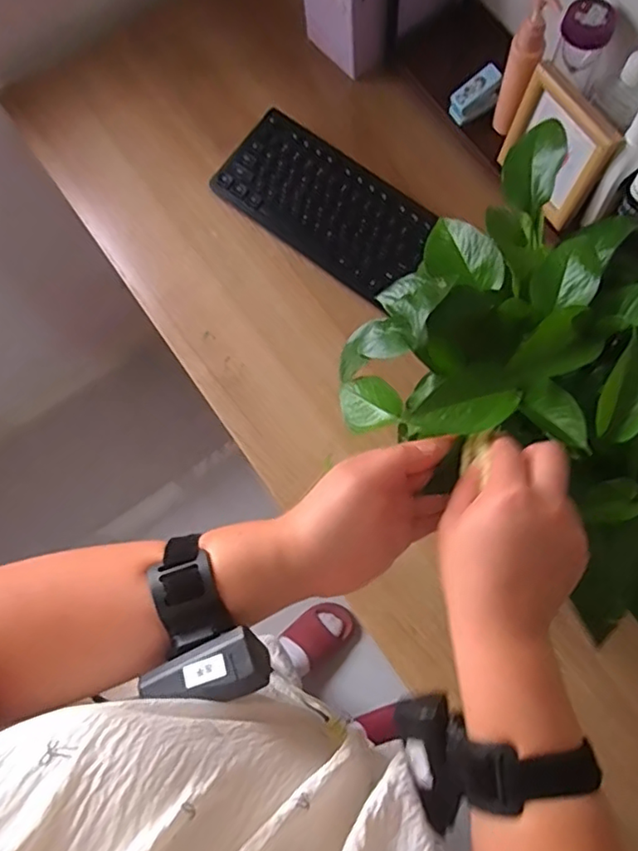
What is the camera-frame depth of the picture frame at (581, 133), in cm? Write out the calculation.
Edges: (542, 62), (560, 231)
Physical size across the line of sight ≈ 18.7 cm
Apparent size = √((560 - 542)² + (231 - 62)²) = 170 px
Focal length ≈ 590 px
Distance from the camera = focal length × physical size / apparent size = 590 × 18.7 / 170 = 64.9 cm
